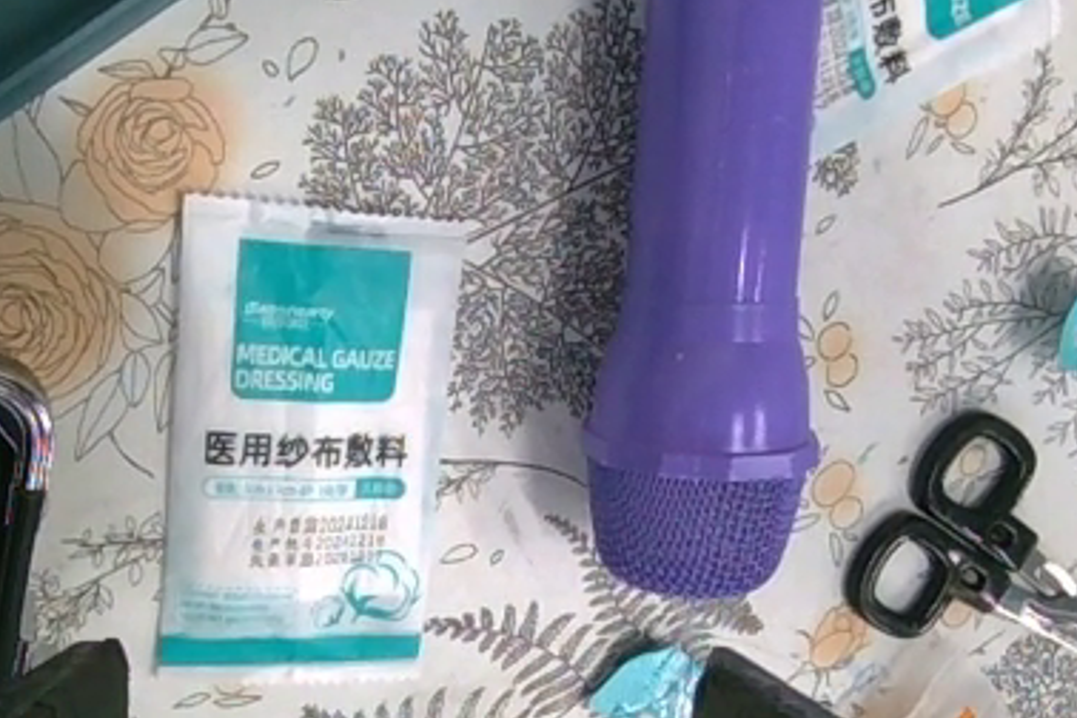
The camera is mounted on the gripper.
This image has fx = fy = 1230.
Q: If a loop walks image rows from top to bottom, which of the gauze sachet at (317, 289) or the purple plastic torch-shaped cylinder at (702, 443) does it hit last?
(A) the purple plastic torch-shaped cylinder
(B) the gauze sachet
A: (A) the purple plastic torch-shaped cylinder
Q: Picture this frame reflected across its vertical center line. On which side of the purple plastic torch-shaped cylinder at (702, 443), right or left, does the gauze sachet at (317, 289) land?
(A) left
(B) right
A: (B) right
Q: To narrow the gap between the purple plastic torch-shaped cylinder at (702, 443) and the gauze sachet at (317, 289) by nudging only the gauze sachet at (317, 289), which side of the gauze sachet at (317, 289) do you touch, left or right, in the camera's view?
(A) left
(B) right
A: (A) left
